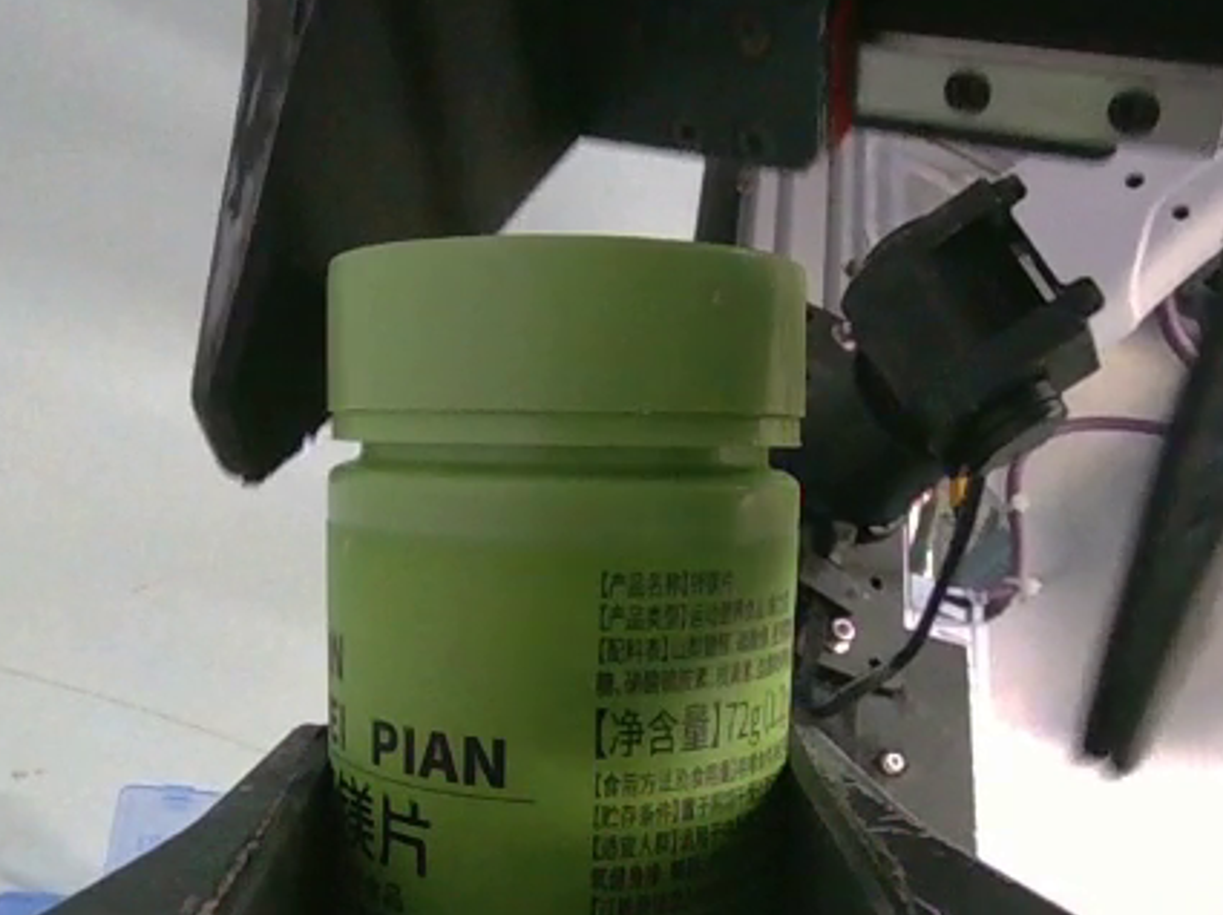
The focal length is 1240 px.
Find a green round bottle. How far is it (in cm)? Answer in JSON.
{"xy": [562, 369], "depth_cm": 10.7}
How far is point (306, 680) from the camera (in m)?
0.410
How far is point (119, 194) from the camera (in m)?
0.472
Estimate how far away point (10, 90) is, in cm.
47.4
